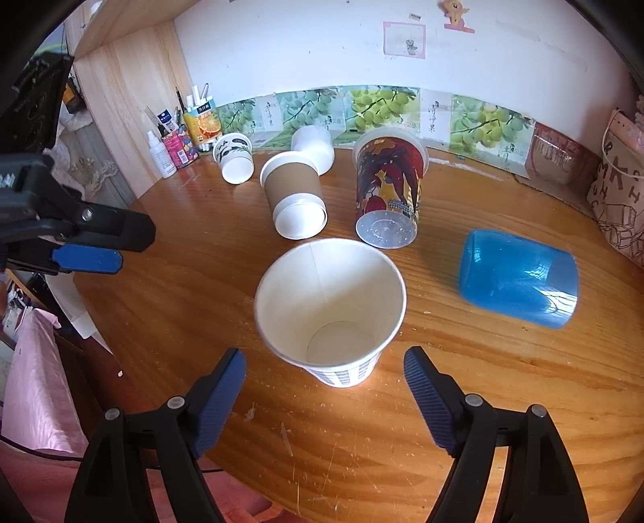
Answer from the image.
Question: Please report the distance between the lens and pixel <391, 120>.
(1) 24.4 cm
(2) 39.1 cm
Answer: (2) 39.1 cm

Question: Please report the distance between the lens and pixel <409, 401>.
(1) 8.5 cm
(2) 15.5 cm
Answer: (2) 15.5 cm

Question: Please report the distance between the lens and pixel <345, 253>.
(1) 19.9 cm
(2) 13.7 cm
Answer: (2) 13.7 cm

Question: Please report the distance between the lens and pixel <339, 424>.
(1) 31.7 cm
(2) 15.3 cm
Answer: (2) 15.3 cm

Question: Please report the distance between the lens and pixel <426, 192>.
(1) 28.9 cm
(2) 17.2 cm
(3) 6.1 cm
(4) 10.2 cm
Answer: (1) 28.9 cm

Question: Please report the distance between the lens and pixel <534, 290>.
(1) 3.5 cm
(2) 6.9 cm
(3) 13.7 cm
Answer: (3) 13.7 cm

